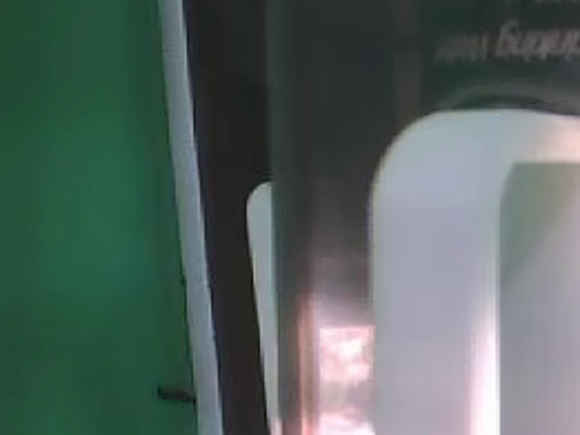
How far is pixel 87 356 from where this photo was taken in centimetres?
38.6

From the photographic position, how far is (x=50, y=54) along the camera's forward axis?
0.385 meters

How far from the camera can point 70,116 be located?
38.9 centimetres

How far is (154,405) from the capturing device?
0.407m

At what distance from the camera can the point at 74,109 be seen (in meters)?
0.391

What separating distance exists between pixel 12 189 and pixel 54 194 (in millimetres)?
17

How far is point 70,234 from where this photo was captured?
15.16 inches

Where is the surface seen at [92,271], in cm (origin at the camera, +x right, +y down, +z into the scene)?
(-6.8, 1.9, 39.1)

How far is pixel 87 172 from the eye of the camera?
393 millimetres

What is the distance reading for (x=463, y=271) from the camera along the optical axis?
9.4cm

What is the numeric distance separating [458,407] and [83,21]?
12.87 inches

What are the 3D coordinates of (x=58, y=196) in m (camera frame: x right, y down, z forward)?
(-0.077, -0.007, 0.383)

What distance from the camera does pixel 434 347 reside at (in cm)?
9.3

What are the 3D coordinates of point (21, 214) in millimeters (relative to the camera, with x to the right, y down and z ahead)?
(-86, -1, 370)
